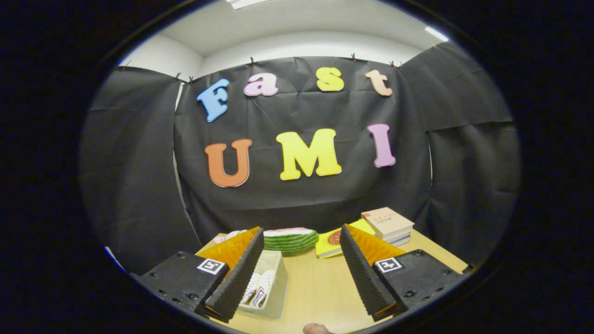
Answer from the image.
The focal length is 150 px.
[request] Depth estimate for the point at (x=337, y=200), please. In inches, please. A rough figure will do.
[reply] The camera sees the point at (x=337, y=200) at a depth of 33 in.
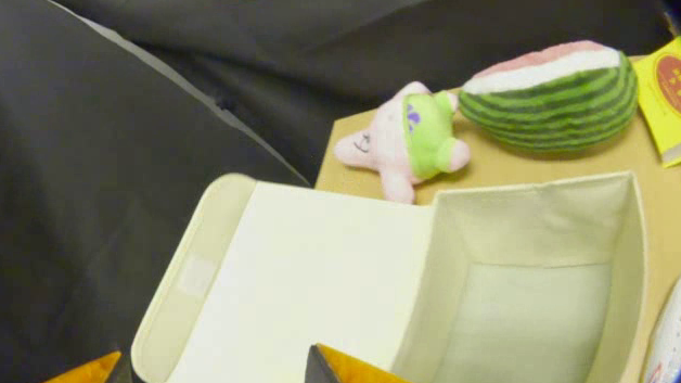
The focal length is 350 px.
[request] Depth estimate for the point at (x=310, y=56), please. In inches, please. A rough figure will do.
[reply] The camera sees the point at (x=310, y=56) at a depth of 28 in.
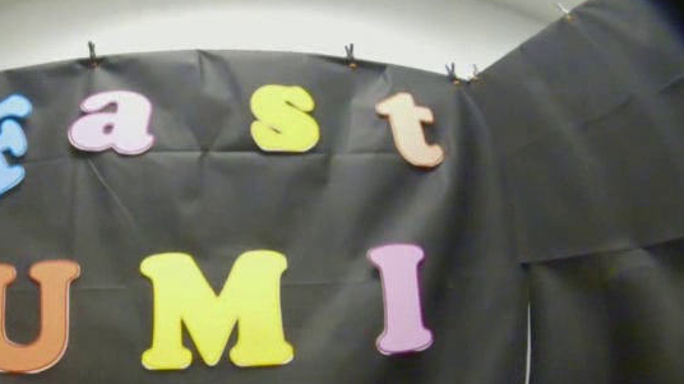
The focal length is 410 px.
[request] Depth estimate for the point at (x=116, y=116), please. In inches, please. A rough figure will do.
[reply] The camera sees the point at (x=116, y=116) at a depth of 40 in.
